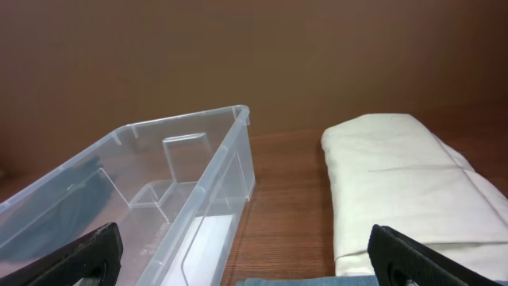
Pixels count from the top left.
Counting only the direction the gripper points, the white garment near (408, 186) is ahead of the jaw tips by 187 millimeters.
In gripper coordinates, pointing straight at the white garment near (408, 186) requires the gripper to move down.
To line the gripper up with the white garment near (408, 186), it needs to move 187 millimeters right.
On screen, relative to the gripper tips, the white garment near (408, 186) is higher.
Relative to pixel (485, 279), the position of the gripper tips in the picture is higher.
